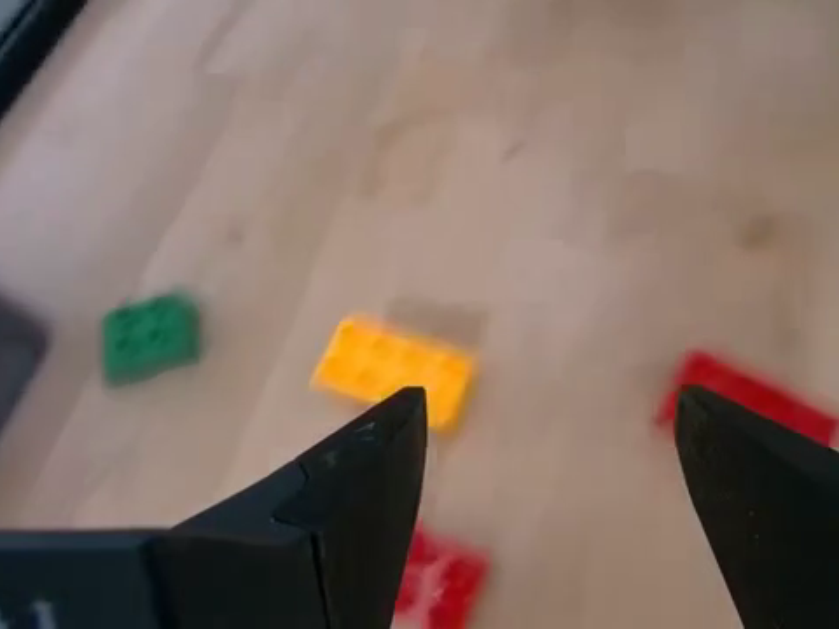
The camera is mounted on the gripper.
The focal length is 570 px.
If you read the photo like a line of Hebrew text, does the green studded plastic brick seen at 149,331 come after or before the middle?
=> After.
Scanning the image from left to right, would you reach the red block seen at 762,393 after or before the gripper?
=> After.
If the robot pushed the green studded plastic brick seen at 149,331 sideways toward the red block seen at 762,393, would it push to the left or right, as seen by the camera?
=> Right.
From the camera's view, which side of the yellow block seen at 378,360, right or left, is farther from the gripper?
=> Left.
